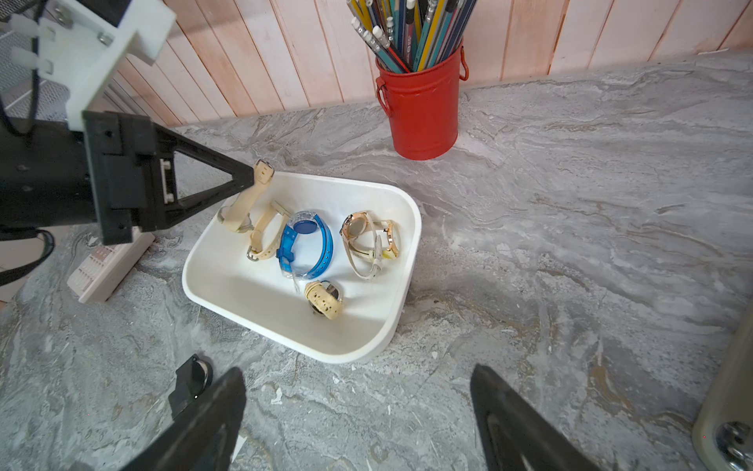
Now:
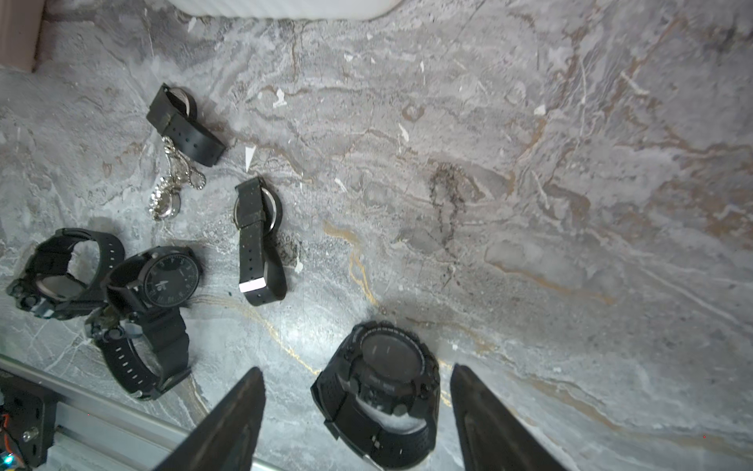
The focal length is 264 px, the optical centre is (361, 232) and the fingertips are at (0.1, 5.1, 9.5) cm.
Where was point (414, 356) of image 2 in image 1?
out of view
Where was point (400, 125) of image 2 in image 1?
[368, 462]
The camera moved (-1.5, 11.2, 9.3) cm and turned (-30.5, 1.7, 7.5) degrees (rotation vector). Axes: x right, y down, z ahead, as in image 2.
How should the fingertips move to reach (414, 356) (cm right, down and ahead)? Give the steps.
Match in image 1: out of view, so can't triangulate
Depth ≈ 15.5 cm
Right of the camera ≈ 3.2 cm
Down from the camera ≈ 6.8 cm
Offset = (right, down, depth) - fingertips = (3.2, 6.8, 15.5) - (0.1, 5.1, 9.5) = (3.1, 1.7, 6.0) cm
Between the fingers? no
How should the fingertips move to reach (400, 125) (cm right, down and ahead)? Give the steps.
Match in image 1: (368, 462)
Lens distortion: small, but non-square pixels can throw off triangulation
Depth ≈ 18.7 cm
Right of the camera ≈ 2.8 cm
Down from the camera ≈ -7.1 cm
Offset = (right, down, depth) - fingertips = (2.8, -7.1, 18.7) - (0.1, 5.1, 9.5) = (2.7, -12.2, 9.2) cm
Between the fingers? no
